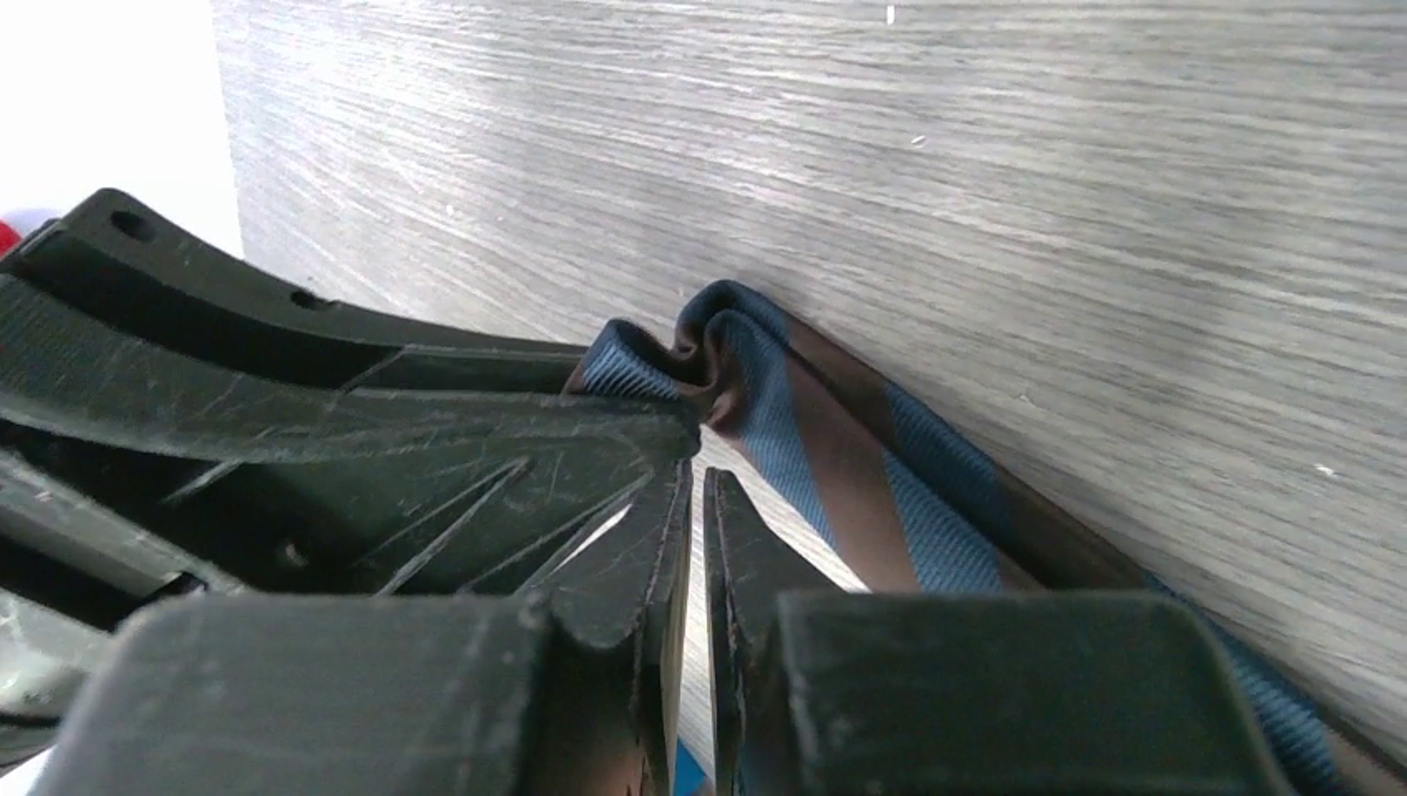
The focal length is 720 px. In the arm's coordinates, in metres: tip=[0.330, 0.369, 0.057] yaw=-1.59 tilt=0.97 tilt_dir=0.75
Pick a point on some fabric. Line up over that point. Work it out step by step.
Fabric: at (934, 523)
Going straight down, the gripper lands at: (783, 450)
Error right in the picture ≈ 0.040 m
Error up in the picture ≈ -0.006 m
Picture right, in the arm's axes = (cos(yaw), sin(yaw)) = (cos(-1.59), sin(-1.59)) = (-0.019, -1.000)
Picture up, in the arm's axes = (-sin(yaw), cos(yaw)) = (1.000, -0.019)
Move = error right × picture right + error up × picture up = 0.040 × (-0.019, -1.000) + (-0.006) × (1.000, -0.019) = (-0.007, -0.040) m
New position = tip + move = (0.330, 0.369) + (-0.007, -0.040) = (0.323, 0.329) m
Distance to move = √((-0.007)² + (-0.040)²) = 0.041 m
Lined up already (within 0.02 m)? 0.041 ≥ 0.02, so no
